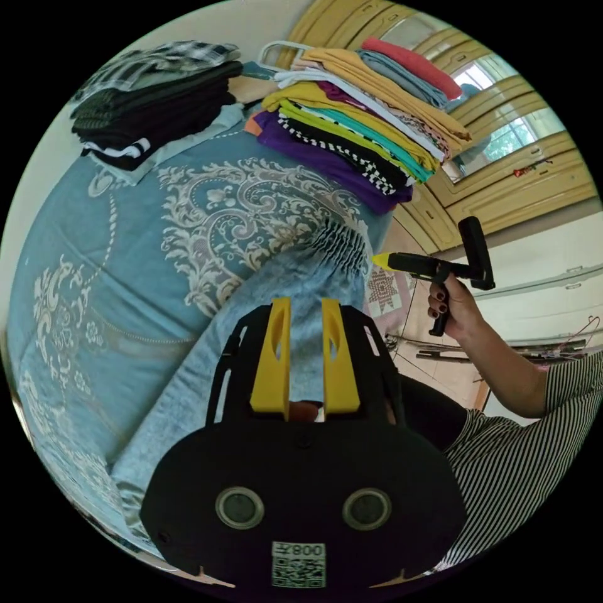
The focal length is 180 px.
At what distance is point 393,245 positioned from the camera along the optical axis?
4.775 ft

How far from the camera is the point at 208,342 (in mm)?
283

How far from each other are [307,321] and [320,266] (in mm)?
119

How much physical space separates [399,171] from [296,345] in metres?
0.49

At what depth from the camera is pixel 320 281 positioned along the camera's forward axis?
36.7 centimetres

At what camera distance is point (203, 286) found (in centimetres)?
30.0

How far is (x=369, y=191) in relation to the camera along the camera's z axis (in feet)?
1.30

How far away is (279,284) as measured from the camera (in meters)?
0.34

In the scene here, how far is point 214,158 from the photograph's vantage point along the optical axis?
314mm

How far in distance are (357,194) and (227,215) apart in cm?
34.5

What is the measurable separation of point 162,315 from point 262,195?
13.08 inches

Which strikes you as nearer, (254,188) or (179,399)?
(179,399)

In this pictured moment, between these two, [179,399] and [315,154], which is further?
[315,154]

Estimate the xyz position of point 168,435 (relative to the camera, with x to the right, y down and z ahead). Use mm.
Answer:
(-260, 247, 225)

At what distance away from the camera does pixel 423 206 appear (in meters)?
1.20

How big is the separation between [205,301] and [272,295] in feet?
0.42

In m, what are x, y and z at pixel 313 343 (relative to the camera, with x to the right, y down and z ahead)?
(0.020, 0.072, 0.353)

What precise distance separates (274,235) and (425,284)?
5.850 feet

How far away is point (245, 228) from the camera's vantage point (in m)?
0.34

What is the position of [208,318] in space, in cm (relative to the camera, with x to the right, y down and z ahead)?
(-17.5, 2.1, 29.8)

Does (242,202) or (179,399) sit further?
(242,202)
